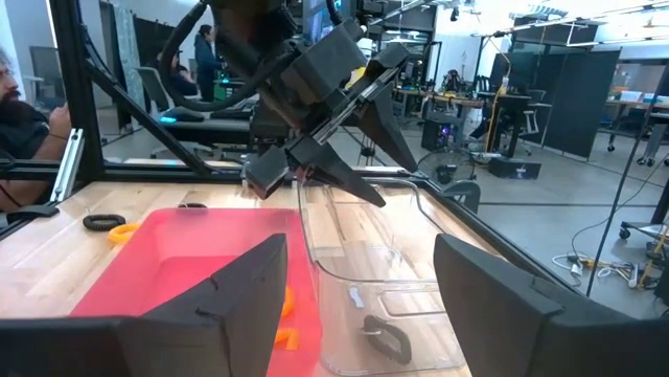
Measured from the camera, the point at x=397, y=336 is 35 centimeters away.
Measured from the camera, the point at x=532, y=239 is 248 centimeters away.
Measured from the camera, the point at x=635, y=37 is 418 centimeters away.
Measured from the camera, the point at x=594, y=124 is 442 centimeters away.
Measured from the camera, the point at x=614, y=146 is 480 centimeters away.
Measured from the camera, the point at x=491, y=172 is 406 centimeters away.
